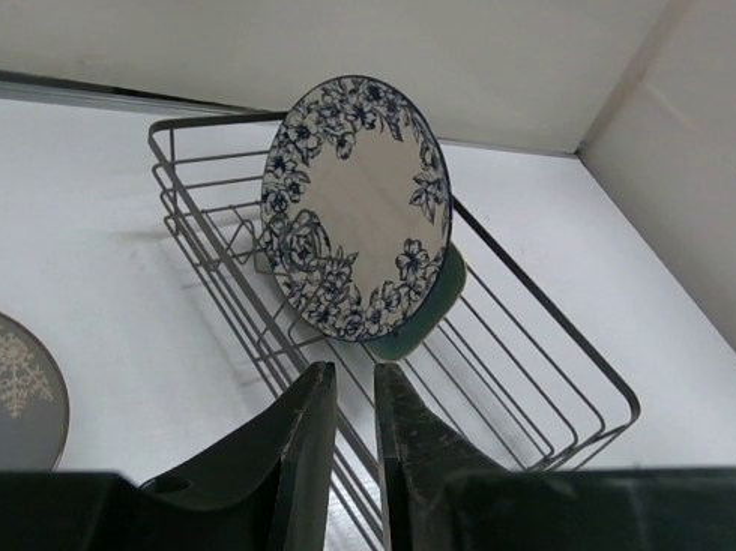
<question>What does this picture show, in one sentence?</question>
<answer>It shows a floral-patterned plate standing in a wire rack on a white surface, with my gripper fingers in the foreground.</answer>
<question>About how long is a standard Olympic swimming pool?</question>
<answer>A standard Olympic swimming pool is 50 metres long.</answer>
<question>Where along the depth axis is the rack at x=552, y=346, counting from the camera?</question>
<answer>65.2 cm</answer>
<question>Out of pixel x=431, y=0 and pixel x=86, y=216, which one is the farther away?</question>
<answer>pixel x=431, y=0</answer>
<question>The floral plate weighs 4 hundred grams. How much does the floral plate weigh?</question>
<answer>4 hundred grams</answer>
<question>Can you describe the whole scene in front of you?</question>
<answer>A dark wire rack sits on a white surface, holding a plate with a dark blue floral border and a green item behind it. Part of a grey plate with a pale snowflake-like design shows at the left edge. My two dark gripper fingers are at the bottom of the view, with pale walls in the background.</answer>
